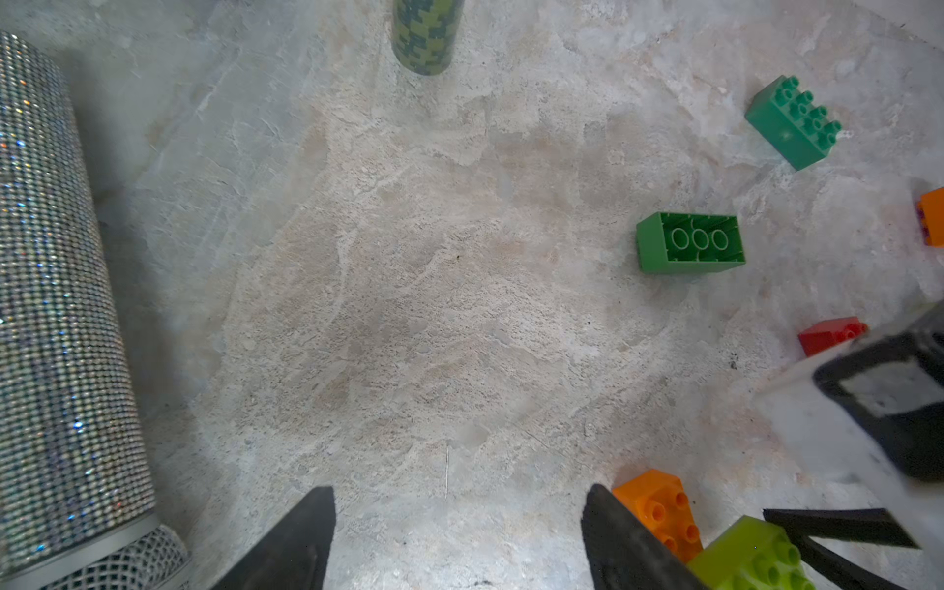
Based on the wrist camera, what up or down move of the end effector aligns it with the green patterned can?
up: 137 millimeters
how far the orange brick @ (x=654, y=496) from gripper fingers
134 millimeters
Report the distance the green patterned can lies ahead of the fingertips along the gripper's heading.
157 millimeters
I want to know the distance between the gripper fingertips and the red lego @ (x=837, y=330).
290 millimeters
Which side would I find the green patterned can on relative to my fingers, left or right?
left
